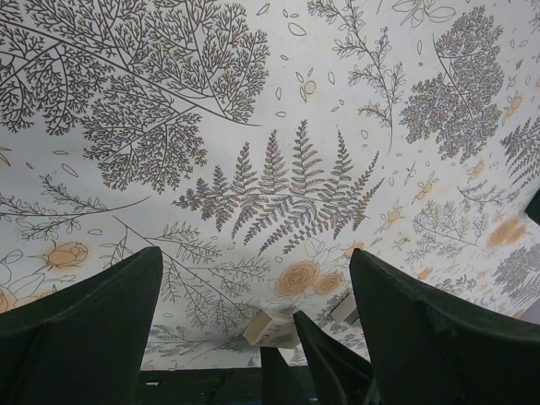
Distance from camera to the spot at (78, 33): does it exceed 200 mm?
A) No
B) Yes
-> A) No
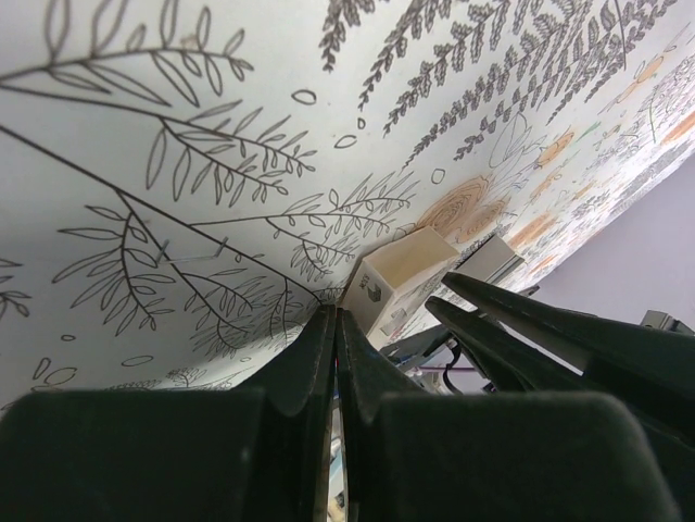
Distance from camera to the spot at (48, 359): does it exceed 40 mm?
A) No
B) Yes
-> B) Yes
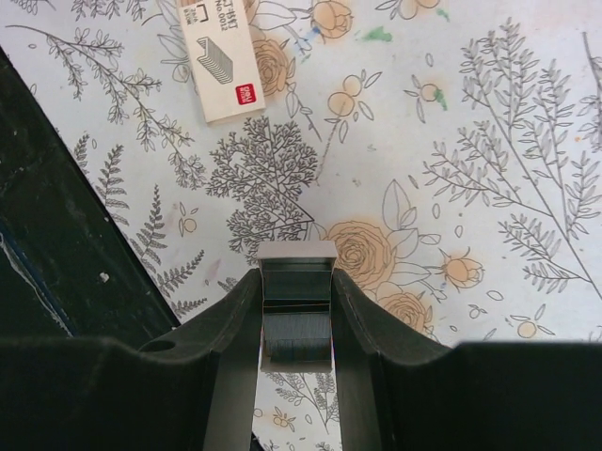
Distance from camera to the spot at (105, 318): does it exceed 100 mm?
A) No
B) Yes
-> B) Yes
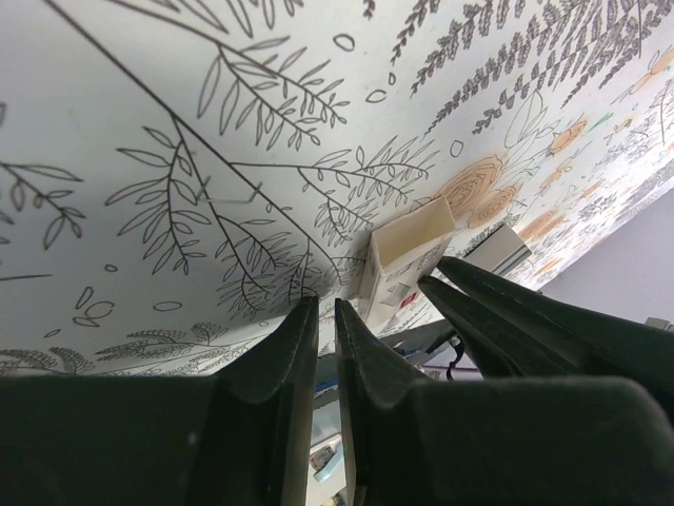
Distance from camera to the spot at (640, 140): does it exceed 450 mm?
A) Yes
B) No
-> B) No
